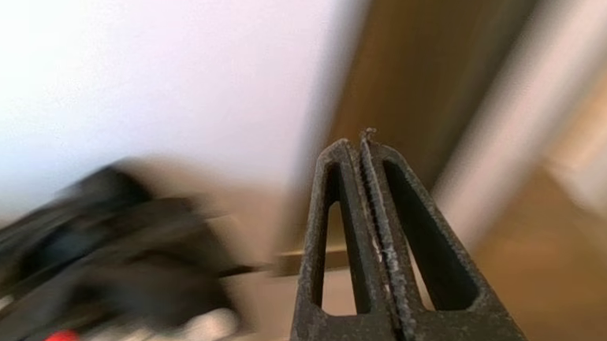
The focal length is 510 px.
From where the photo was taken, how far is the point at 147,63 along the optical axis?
56.1 cm

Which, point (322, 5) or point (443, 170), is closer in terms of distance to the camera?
point (322, 5)

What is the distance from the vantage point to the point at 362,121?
726 millimetres

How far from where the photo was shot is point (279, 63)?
2.006ft

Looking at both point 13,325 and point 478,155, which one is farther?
point 478,155

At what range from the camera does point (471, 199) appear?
987 millimetres

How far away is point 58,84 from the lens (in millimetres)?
548

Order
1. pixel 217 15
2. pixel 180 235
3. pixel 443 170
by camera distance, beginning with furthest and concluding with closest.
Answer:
pixel 443 170 → pixel 180 235 → pixel 217 15

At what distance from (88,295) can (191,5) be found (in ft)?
1.149

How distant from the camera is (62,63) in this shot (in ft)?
1.744

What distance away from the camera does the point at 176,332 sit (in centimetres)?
60.6

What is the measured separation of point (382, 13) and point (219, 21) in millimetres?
193

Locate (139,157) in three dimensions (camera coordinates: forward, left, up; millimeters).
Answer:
(652, 214, 17)

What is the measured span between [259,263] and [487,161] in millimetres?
443

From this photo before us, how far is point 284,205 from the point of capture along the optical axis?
812 millimetres

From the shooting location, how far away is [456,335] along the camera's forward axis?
7.7cm

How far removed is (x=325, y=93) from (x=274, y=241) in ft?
1.034

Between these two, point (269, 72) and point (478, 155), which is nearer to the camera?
point (269, 72)

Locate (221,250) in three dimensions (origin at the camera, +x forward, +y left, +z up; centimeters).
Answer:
(72.2, 11.7, -11.4)

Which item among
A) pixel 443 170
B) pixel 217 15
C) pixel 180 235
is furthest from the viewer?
pixel 443 170

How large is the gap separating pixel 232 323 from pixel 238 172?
0.209 meters

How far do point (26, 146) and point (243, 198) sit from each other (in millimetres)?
307

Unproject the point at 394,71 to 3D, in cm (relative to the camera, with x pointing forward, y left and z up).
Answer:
(67.4, -11.9, 13.0)
